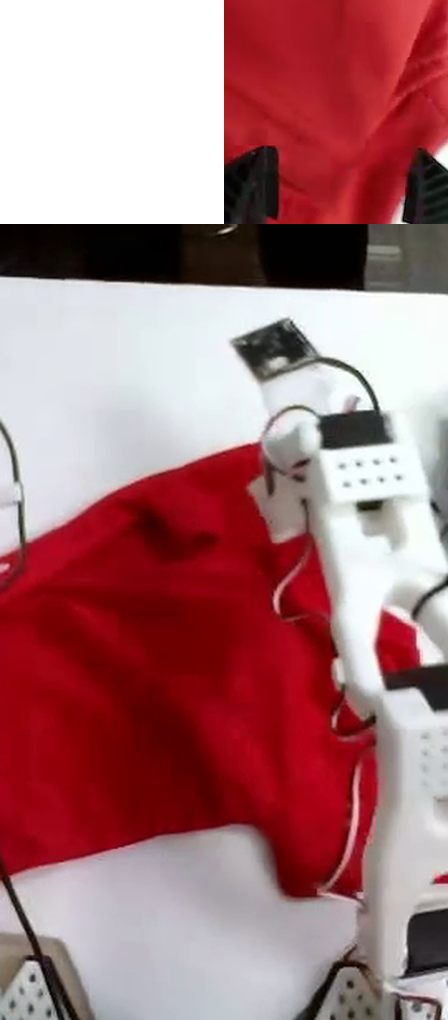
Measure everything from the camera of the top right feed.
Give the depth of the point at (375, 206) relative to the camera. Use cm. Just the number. 15.1
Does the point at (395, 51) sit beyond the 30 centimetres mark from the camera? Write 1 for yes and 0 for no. 0
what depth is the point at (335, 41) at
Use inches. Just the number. 5.5
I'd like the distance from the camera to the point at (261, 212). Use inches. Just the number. 4.8
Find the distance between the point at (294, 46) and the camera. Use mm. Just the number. 140
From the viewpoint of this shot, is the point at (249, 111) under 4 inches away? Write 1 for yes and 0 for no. 0
